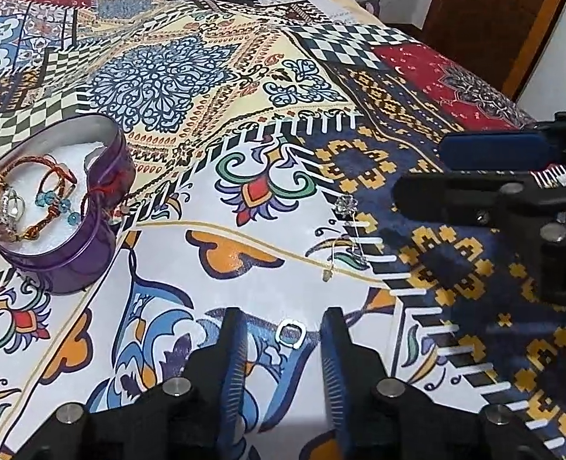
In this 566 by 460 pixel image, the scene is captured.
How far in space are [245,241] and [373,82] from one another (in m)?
0.195

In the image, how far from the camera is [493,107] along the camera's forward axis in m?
0.270

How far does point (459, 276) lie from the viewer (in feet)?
0.442

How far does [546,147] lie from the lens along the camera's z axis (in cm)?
12.0

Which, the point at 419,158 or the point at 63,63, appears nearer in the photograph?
the point at 419,158

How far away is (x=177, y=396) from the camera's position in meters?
0.073

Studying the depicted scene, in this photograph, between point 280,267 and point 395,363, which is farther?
point 280,267

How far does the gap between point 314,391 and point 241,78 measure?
0.662 ft

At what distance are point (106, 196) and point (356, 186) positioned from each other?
0.421 feet

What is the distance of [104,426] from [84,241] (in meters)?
0.103

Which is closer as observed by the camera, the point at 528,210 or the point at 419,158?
the point at 528,210

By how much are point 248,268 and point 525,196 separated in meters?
0.100

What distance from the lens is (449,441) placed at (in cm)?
6.2

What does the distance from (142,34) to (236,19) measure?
0.103 m

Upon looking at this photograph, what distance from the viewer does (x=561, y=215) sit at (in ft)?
0.247

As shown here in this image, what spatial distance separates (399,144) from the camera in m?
0.196

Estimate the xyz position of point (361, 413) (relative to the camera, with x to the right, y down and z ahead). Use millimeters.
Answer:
(18, 41, 72)

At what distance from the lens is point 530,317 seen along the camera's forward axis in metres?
0.113

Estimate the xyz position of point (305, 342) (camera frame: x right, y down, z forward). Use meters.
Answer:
(0.008, 0.039, 0.120)

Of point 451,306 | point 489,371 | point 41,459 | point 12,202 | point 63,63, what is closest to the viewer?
point 41,459

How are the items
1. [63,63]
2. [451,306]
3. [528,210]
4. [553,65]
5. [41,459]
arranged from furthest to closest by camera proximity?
[553,65] → [63,63] → [451,306] → [528,210] → [41,459]

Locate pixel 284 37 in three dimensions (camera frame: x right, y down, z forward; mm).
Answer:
(1, -151, 255)

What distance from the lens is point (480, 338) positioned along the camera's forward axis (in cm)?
11.3
